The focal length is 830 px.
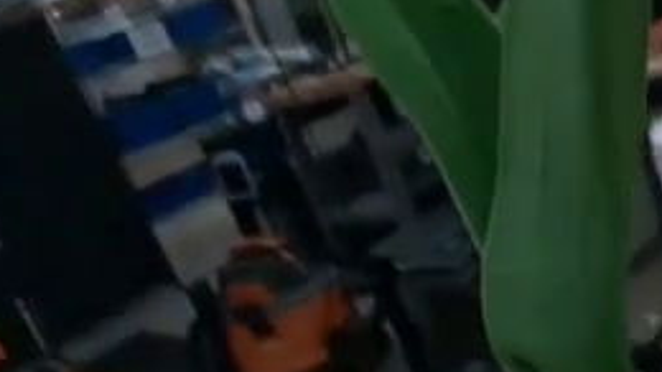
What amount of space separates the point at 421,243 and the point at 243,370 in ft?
2.466

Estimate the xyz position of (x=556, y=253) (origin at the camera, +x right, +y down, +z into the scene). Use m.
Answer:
(0.024, 0.007, 0.084)

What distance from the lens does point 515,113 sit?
0.086 metres

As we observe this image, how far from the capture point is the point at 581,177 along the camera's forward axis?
0.270ft

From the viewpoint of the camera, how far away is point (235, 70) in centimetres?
398.3

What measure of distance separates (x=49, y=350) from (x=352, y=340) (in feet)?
7.463

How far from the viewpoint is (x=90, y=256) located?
182.28 inches

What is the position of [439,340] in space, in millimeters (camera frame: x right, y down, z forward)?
(310, 441, 2340)

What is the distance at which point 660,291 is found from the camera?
8.619ft

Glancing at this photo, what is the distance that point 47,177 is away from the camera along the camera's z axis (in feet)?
14.973

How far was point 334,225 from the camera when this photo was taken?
3725 mm

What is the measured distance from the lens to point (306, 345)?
2.673 metres

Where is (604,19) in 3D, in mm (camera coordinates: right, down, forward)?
(27, -17, 81)

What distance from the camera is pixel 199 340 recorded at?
9.595 ft

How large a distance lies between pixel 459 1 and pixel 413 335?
7.846 feet

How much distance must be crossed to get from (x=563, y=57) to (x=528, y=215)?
17 millimetres

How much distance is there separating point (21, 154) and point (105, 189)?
433mm

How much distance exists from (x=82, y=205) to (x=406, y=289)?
2.733 m
